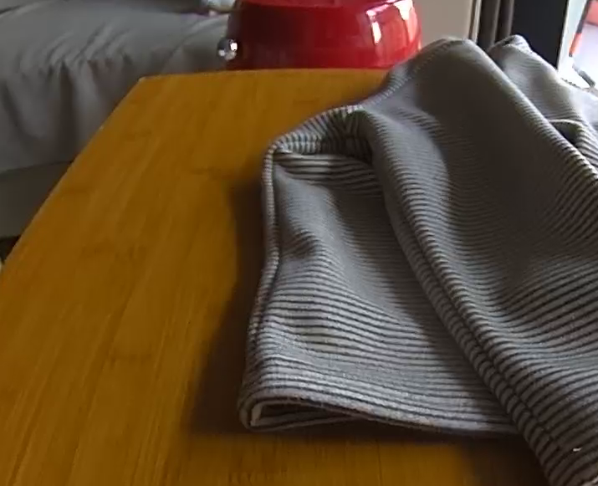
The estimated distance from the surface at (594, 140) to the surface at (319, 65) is 49.2 cm.
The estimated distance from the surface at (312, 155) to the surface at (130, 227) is 11.7 cm.
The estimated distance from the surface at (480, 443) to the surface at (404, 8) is 67.9 cm.
